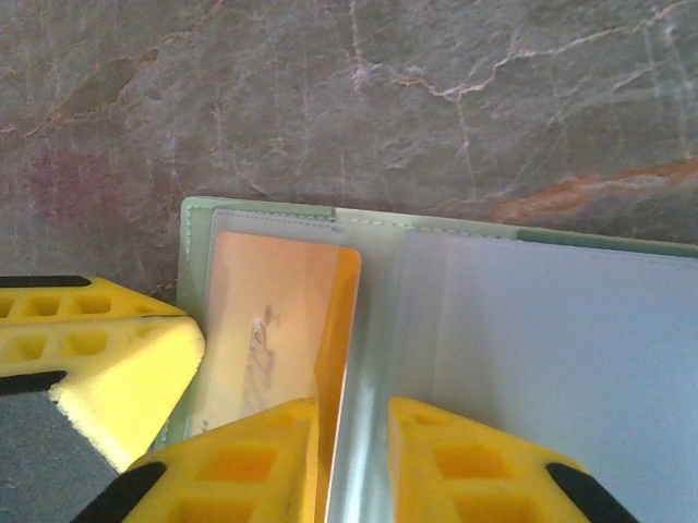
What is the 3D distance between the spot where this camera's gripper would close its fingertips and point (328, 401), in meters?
0.02

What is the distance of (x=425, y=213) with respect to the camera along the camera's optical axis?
99 millimetres

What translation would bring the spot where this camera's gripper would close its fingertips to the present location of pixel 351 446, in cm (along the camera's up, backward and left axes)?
(-1.2, -1.3, 0.1)

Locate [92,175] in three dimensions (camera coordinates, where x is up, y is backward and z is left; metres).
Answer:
(0.033, -0.168, 0.104)

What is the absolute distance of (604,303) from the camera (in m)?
0.08

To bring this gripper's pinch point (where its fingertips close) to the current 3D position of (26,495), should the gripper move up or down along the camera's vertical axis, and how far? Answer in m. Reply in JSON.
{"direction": "down", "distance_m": 0.021}

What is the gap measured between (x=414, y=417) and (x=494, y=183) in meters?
0.05

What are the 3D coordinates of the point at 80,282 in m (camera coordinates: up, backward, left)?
(-0.008, -0.128, 0.083)

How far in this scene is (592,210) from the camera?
8.2 cm

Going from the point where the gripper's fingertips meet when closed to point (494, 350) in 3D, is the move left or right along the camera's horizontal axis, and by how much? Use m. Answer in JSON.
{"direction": "right", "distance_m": 0.029}

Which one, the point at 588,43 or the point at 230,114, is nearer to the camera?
the point at 588,43

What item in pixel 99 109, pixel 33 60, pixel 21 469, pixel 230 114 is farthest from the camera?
pixel 33 60

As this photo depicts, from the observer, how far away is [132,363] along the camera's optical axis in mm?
106

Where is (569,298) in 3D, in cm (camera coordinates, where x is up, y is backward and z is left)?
(-0.8, -8.2, -4.2)

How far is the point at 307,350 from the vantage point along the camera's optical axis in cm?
11.2

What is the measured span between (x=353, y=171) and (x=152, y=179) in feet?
0.27

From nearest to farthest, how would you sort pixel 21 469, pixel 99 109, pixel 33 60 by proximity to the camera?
pixel 21 469, pixel 99 109, pixel 33 60

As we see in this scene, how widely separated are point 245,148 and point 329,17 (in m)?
0.04

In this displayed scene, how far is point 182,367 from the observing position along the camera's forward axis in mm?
121

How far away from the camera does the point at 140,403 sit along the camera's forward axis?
0.361 feet

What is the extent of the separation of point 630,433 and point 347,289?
64mm

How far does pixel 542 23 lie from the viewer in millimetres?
87

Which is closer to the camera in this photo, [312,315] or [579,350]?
[579,350]

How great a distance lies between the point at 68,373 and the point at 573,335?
0.358 ft

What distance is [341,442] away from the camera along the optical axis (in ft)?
0.35

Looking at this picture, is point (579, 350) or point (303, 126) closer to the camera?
point (579, 350)

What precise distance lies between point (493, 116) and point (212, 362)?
0.342 ft
